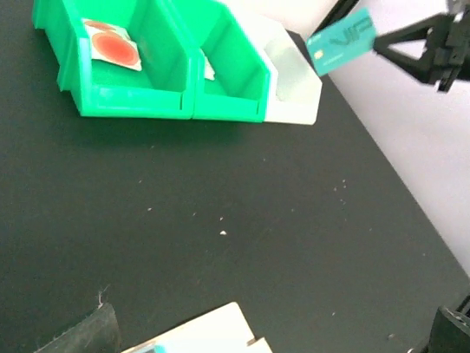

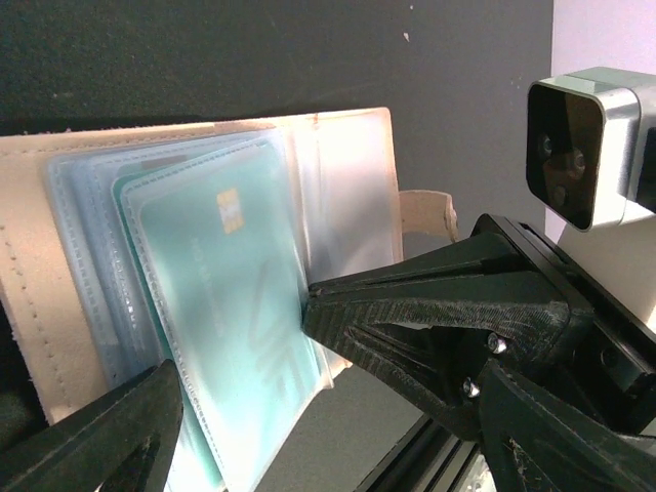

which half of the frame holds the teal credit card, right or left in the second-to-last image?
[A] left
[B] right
B
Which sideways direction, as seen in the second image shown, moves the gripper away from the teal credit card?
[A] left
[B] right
B
